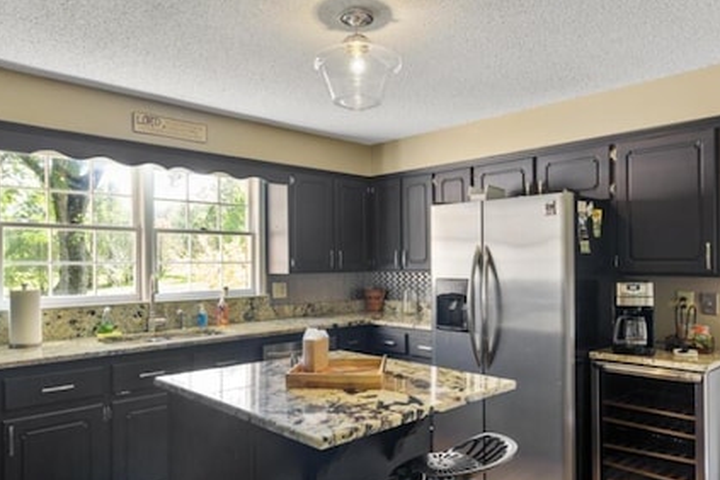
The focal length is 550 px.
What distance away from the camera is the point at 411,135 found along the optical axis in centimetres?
473

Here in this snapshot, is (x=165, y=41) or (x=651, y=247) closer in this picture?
(x=165, y=41)

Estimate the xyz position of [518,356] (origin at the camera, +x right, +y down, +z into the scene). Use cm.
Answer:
(94, 69, 321)

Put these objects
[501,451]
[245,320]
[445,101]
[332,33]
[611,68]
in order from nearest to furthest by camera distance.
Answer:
[501,451] < [332,33] < [611,68] < [445,101] < [245,320]

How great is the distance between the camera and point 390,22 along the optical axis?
2.47 metres

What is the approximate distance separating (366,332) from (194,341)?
1.54m

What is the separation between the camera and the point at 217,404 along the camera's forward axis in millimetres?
1854

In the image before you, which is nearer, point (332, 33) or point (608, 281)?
point (332, 33)

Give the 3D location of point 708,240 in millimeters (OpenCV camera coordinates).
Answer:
(1917, 7, 2977)

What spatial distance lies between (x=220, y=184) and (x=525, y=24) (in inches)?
105

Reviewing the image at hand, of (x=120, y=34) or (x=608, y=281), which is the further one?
(x=608, y=281)

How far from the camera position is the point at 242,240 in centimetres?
449

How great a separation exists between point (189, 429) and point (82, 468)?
4.14ft

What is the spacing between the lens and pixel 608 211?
3.41 meters

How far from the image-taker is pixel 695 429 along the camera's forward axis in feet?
9.07

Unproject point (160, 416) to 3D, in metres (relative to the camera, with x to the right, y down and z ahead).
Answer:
(-1.16, 1.03, 3.19)

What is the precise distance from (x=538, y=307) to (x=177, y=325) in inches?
97.8

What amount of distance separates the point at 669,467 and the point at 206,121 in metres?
3.66

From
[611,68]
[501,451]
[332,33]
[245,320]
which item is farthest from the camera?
[245,320]

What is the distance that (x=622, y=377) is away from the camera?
3.20m

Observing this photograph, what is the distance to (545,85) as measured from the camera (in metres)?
3.37

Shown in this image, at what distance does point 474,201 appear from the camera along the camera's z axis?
3539mm

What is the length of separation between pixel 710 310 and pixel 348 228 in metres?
2.78
